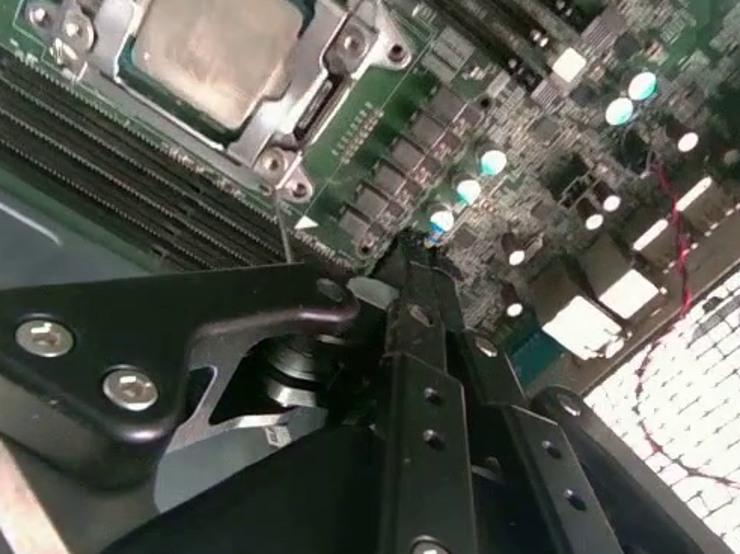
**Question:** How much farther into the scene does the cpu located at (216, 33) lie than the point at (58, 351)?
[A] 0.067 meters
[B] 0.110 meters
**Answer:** [B]

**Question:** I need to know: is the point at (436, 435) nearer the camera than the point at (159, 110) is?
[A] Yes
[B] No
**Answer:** [A]

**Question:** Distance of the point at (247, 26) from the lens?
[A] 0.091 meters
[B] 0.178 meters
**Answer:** [B]

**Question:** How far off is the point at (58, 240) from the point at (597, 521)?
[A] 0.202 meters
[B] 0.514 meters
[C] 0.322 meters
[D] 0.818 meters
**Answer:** [A]

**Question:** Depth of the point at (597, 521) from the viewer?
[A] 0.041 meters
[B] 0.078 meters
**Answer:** [B]

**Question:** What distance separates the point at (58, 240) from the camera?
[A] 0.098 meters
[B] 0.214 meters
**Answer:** [B]

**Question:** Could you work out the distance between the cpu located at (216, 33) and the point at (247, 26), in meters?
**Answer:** 0.010 meters

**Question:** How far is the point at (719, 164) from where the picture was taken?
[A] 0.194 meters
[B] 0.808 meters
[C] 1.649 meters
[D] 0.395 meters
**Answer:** [A]

